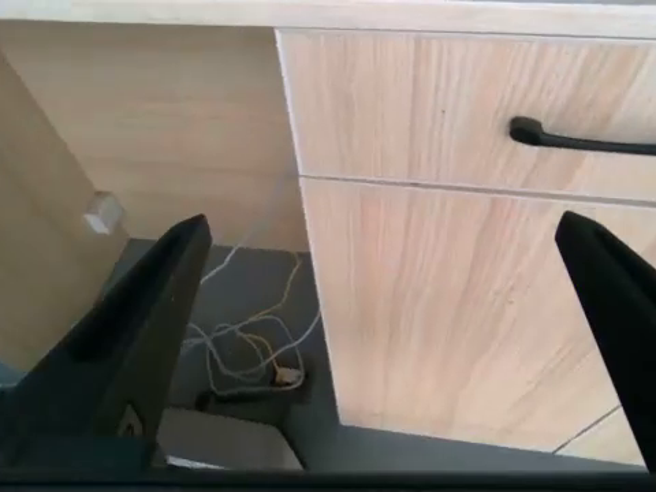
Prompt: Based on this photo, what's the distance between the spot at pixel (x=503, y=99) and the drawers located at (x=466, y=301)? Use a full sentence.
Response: The segment joining the spot at pixel (x=503, y=99) and the drawers located at (x=466, y=301) has a length of 10.0 inches.

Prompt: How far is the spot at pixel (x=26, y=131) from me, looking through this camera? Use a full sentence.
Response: The photo places the spot at pixel (x=26, y=131) at a depth of 38.8 inches.

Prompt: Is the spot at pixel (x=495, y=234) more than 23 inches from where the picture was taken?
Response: No

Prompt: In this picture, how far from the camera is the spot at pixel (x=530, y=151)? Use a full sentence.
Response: Seen from the camera, the spot at pixel (x=530, y=151) lies at a depth of 13.6 inches.

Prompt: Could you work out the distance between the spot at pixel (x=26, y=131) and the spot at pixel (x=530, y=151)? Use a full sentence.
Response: The spot at pixel (x=26, y=131) and the spot at pixel (x=530, y=151) sit about 41.1 inches from each other.

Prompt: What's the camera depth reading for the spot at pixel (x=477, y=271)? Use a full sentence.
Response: The scene depth at the spot at pixel (x=477, y=271) is 17.9 inches.

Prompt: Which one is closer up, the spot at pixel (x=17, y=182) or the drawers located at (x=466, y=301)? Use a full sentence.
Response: Depth-wise, of the spot at pixel (x=17, y=182) and the drawers located at (x=466, y=301), the nearer is the drawers located at (x=466, y=301).

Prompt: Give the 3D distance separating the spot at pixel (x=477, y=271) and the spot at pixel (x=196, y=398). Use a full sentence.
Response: The straight-line distance between the spot at pixel (x=477, y=271) and the spot at pixel (x=196, y=398) is 34.2 inches.

